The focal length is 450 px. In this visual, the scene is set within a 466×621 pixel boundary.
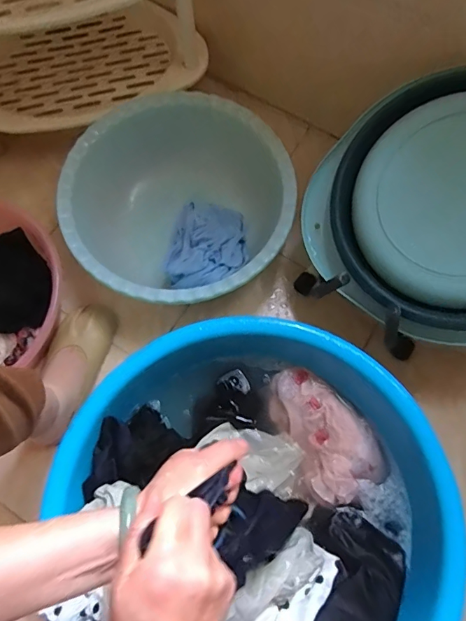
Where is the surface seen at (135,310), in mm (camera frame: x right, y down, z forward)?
(-174, 1, 801)

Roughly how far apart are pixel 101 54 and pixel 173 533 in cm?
90.1

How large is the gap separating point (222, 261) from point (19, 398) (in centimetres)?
38.1

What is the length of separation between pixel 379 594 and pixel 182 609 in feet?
1.237

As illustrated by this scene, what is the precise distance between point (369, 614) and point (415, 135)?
59.4 cm

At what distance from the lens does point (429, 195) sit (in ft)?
1.951

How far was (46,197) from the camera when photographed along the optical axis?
85.0 cm

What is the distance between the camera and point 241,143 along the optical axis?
2.578ft

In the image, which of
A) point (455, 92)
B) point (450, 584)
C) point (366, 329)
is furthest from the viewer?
point (366, 329)

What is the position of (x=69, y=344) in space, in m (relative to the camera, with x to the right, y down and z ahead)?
(-0.269, 0.056, 0.742)

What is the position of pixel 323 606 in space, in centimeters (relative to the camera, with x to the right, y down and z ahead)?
(10.8, 35.4, 53.8)

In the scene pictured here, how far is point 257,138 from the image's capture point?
30.22 inches

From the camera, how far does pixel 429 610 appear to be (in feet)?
1.646

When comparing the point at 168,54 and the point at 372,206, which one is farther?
the point at 168,54

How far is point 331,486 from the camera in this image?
0.613 meters

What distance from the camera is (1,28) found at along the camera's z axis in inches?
25.04

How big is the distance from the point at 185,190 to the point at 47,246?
262 mm

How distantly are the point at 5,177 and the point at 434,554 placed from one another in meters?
0.938

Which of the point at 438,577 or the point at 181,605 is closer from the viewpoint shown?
the point at 181,605

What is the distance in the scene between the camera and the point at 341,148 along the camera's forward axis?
2.135ft

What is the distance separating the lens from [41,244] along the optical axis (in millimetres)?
777

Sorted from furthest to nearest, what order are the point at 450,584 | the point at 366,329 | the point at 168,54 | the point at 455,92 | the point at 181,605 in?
1. the point at 168,54
2. the point at 366,329
3. the point at 455,92
4. the point at 450,584
5. the point at 181,605

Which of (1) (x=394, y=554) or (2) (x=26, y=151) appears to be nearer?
(1) (x=394, y=554)
